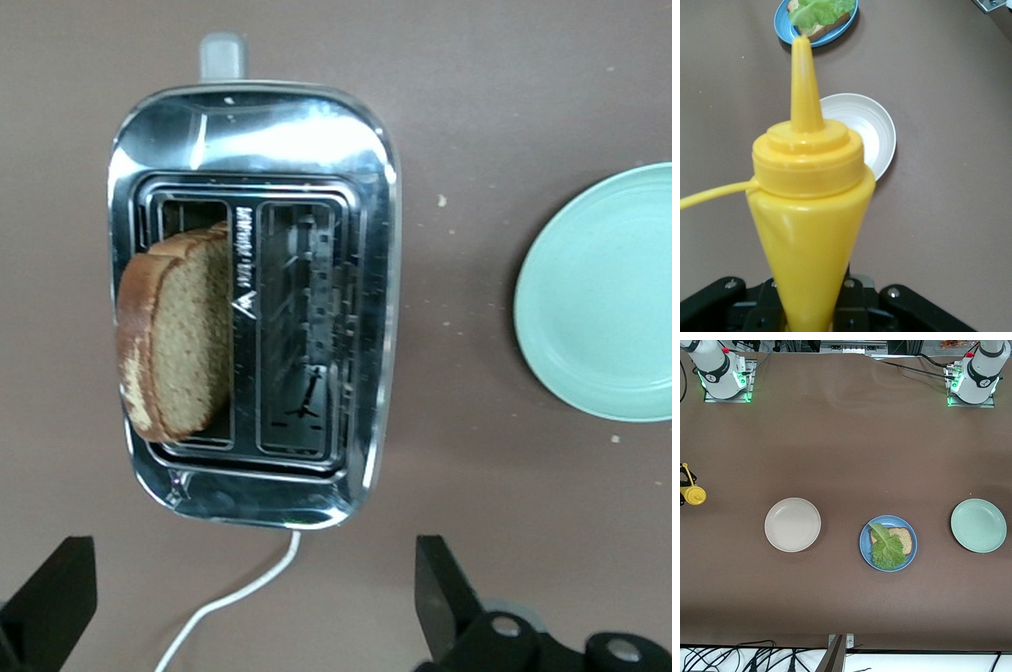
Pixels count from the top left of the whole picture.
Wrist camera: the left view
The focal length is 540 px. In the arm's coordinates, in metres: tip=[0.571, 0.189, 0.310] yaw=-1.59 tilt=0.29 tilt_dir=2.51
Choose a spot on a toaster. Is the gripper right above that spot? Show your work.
Toaster: at (254, 301)
Where the gripper would land: (316, 371)
Error right in the image ≈ -0.032 m
Error up in the image ≈ 0.040 m
Image right, in the arm's axes = (cos(yaw), sin(yaw)) = (cos(-1.59), sin(-1.59)) = (-0.019, -1.000)
Image up, in the arm's axes = (-sin(yaw), cos(yaw)) = (1.000, -0.019)
Move = error right * image right + error up * image up = -0.032 * (-0.019, -1.000) + 0.040 * (1.000, -0.019) = (0.041, 0.031) m
Target = tip + move = (0.571, 0.189) + (0.041, 0.031) = (0.612, 0.220) m
Distance to move = sqrt(0.041^2 + 0.031^2) = 0.051 m
Lined up (within 0.02 m)? 0.051 >= 0.02, so no
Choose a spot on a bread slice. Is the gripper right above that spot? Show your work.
Bread slice: at (175, 338)
Where the gripper would land: (316, 371)
Error right in the image ≈ -0.067 m
Error up in the image ≈ 0.028 m
Image right, in the arm's axes = (cos(yaw), sin(yaw)) = (cos(-1.59), sin(-1.59)) = (-0.019, -1.000)
Image up, in the arm's axes = (-sin(yaw), cos(yaw)) = (1.000, -0.019)
Move = error right * image right + error up * image up = -0.067 * (-0.019, -1.000) + 0.028 * (1.000, -0.019) = (0.029, 0.066) m
Target = tip + move = (0.571, 0.189) + (0.029, 0.066) = (0.600, 0.255) m
Distance to move = sqrt(0.029^2 + 0.066^2) = 0.072 m
Lined up (within 0.02 m)? 0.072 >= 0.02, so no
